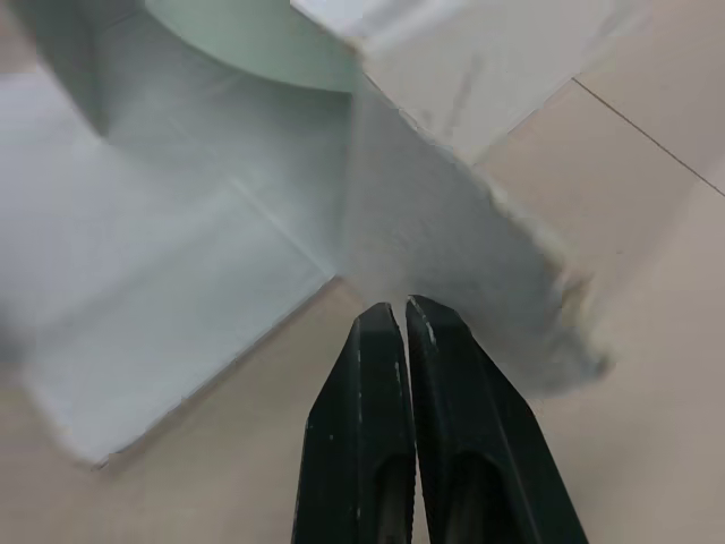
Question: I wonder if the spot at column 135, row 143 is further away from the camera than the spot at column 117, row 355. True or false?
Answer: true

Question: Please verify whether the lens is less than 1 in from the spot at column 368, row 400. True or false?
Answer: false

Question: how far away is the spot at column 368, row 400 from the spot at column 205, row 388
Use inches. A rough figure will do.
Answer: Around 4 in.

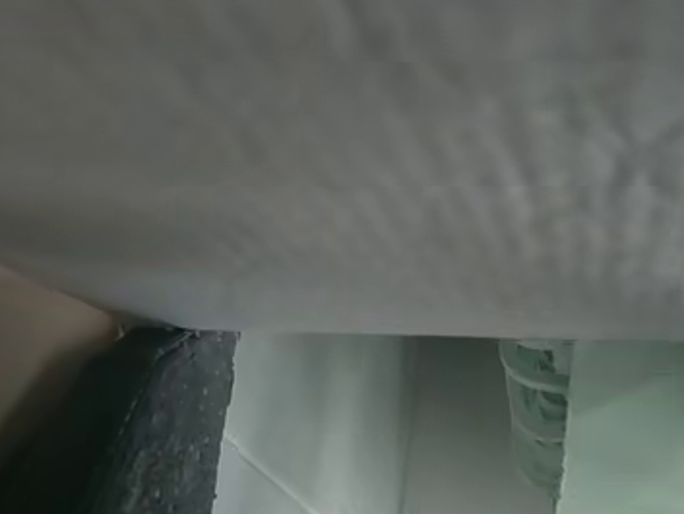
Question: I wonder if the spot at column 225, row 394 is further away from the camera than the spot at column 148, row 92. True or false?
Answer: true

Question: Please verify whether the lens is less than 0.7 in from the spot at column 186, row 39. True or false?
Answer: false

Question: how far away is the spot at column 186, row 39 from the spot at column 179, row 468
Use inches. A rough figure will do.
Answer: Around 2 in.

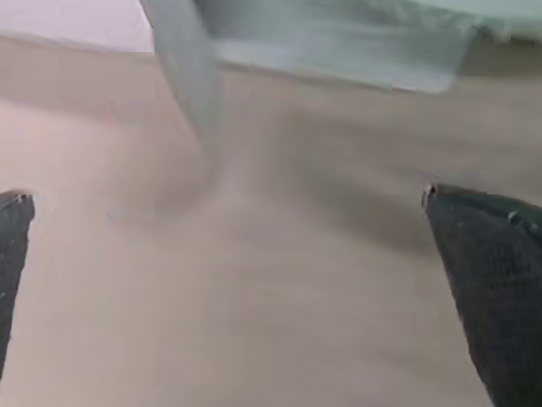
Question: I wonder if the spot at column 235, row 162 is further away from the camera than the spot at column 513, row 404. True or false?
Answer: true

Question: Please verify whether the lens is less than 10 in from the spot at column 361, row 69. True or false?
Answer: true

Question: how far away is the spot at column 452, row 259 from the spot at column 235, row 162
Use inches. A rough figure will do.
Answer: Around 4 in.

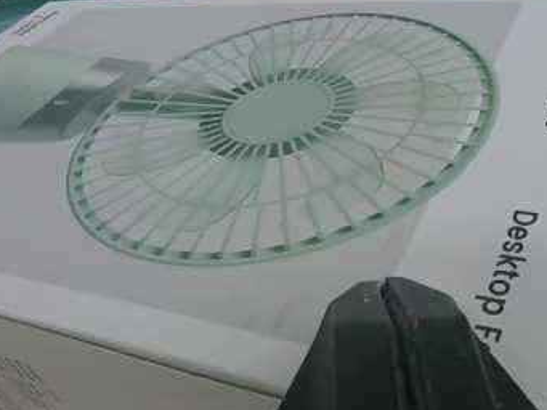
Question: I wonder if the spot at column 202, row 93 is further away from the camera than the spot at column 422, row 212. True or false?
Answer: true

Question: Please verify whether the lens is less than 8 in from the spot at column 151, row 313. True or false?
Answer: true

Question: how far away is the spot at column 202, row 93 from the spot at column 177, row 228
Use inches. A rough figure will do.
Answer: Around 2 in.

